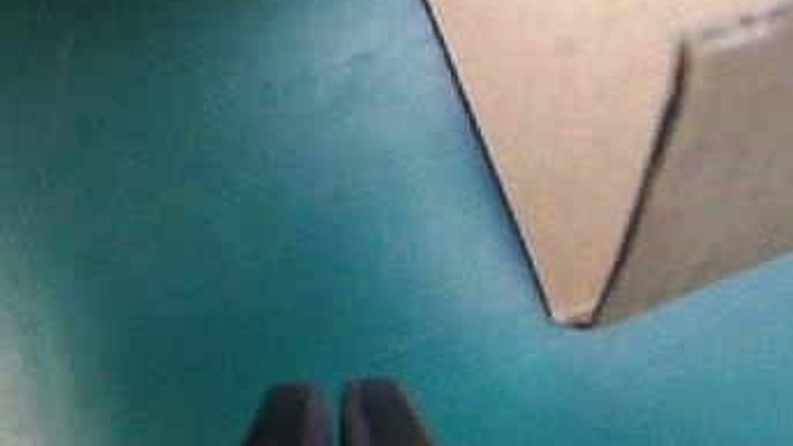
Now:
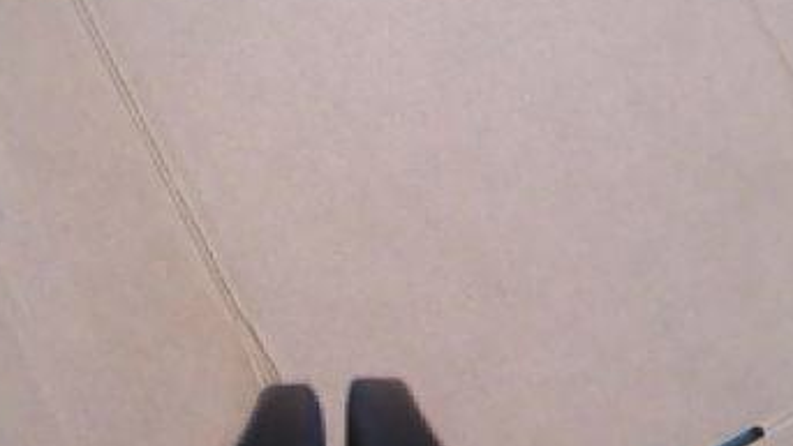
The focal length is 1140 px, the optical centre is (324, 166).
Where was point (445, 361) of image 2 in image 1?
out of view
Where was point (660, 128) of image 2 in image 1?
out of view
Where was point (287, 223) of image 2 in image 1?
out of view
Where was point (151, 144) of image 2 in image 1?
out of view
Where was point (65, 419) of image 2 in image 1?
out of view
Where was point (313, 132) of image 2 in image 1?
out of view
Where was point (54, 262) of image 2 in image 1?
out of view
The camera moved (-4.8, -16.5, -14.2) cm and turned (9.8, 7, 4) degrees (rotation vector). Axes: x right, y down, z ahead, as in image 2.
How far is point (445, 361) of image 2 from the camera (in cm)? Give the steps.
In image 1: out of view, so can't triangulate
Estimated depth ~ 31.9 cm
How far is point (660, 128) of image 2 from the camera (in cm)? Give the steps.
In image 1: out of view, so can't triangulate
Estimated depth ~ 33.3 cm
